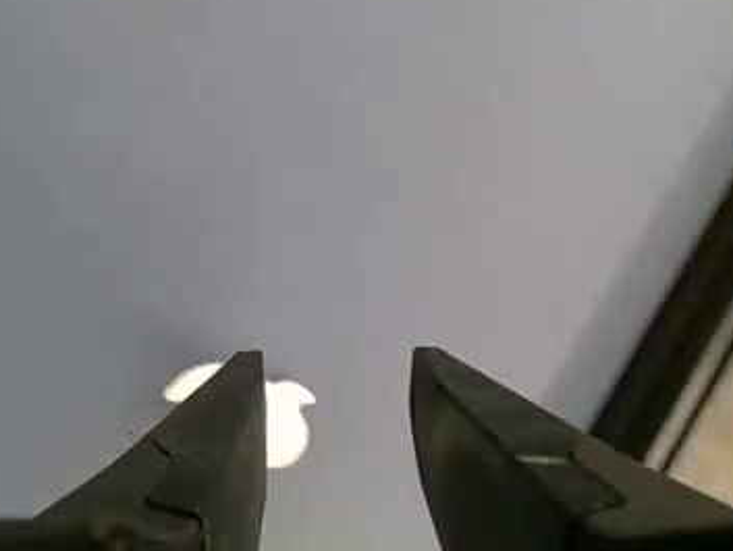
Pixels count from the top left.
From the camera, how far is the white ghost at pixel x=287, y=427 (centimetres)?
14.8 centimetres
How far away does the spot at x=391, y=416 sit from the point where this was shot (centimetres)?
16.6 centimetres
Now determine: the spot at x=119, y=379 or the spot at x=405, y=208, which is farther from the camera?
The spot at x=405, y=208
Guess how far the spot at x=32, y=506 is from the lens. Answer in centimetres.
11.8 centimetres
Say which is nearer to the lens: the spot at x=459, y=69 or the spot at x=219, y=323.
The spot at x=219, y=323
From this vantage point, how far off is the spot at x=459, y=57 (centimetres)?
15.9 centimetres
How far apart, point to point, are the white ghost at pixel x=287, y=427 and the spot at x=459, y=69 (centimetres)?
9.0 centimetres
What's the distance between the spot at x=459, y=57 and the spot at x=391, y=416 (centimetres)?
8.6 centimetres
